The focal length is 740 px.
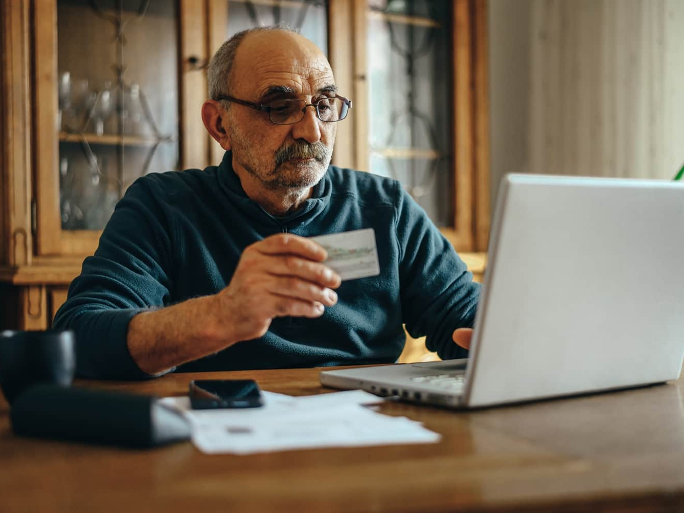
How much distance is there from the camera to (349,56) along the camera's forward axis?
278 cm

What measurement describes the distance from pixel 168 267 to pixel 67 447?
2.68 feet

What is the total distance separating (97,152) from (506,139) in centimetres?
180

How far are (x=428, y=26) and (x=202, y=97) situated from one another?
3.35ft

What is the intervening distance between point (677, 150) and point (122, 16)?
1.95 meters

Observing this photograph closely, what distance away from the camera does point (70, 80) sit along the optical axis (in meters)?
2.36

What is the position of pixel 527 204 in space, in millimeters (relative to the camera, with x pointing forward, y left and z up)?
(757, -188, 52)

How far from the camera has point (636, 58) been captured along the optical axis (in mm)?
2746

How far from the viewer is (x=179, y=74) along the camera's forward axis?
2.50m

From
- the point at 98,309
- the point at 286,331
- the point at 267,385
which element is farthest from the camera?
the point at 286,331

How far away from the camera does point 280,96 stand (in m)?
1.58

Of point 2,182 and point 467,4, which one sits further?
point 467,4

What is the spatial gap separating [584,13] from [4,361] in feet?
9.09

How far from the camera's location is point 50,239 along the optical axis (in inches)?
90.9

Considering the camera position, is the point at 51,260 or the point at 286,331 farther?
the point at 51,260

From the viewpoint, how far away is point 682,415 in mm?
833

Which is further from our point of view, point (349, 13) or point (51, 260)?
point (349, 13)

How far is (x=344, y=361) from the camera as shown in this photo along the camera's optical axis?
147 centimetres

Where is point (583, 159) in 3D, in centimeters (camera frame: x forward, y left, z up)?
(298, -96, 39)

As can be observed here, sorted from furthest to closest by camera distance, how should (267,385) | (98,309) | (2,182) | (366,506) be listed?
(2,182) → (98,309) → (267,385) → (366,506)

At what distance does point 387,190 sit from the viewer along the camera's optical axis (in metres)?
1.72

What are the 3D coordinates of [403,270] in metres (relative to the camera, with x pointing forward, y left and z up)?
(1.65, -0.14, -0.03)

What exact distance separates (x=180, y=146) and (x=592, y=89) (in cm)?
162
